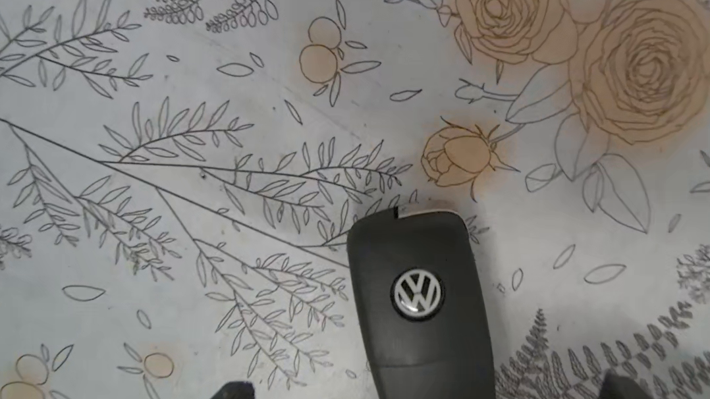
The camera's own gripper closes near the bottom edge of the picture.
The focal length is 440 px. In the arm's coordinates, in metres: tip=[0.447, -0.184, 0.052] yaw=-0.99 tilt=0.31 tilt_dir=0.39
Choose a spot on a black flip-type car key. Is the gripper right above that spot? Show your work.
Black flip-type car key: pixel (415, 276)
Going straight down, the gripper lands at: (415, 339)
Error right in the picture ≈ 0.000 m
Error up in the picture ≈ 0.017 m
Picture right, in the arm's axes = (cos(yaw), sin(yaw)) = (cos(-0.99), sin(-0.99)) = (0.549, -0.836)
Picture up, in the arm's axes = (-sin(yaw), cos(yaw)) = (0.836, 0.549)
Move = error right × picture right + error up × picture up = 0.000 × (0.549, -0.836) + 0.017 × (0.836, 0.549) = (0.014, 0.009) m
Target = tip + move = (0.447, -0.184) + (0.014, 0.009) = (0.461, -0.175) m
Distance to move = √(0.014² + 0.009²) = 0.017 m
Lined up (within 0.02 m)? 0.017 < 0.02, so yes
